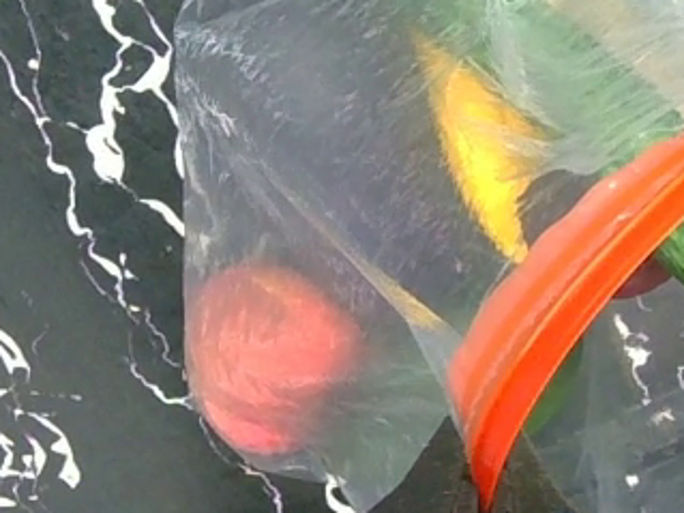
**Question:** how far point [331, 492] from point [91, 91]
(in cm)
**Answer:** Roughly 18.5 cm in a straight line.

**Question:** How long would a straight line from point [633, 340] to point [172, 56] be? (in cm)
**Answer:** roughly 21.2 cm

**Question:** Can you estimate how far point [101, 5] is from point [93, 314]? (in cm)
**Answer:** Approximately 11.5 cm.

**Question:** Estimate depth: point [331, 492]. (in cm)
**Answer:** 39.8 cm from the camera.

**Question:** Give me the range from the camera to point [172, 56]. (in cm)
**Answer:** Depth: 35.1 cm.

**Question:** What's the distance from my viewpoint to point [101, 5]? (in cm)
**Answer:** 34.7 cm, roughly.

**Question:** How far does point [91, 91] lie from the point of view of this shot? (in cm)
**Answer:** That's 35.5 cm.

